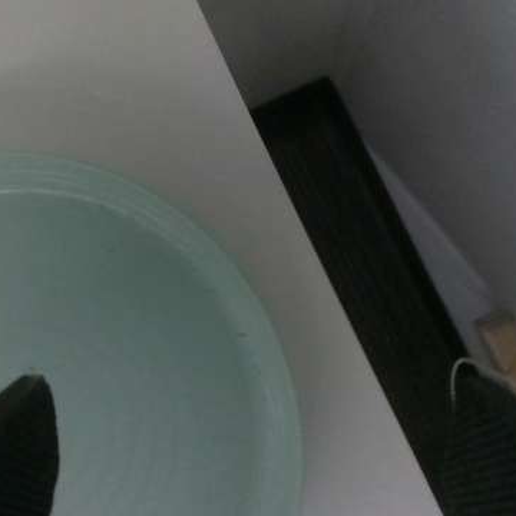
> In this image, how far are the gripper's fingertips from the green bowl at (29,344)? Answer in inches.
4.8 inches
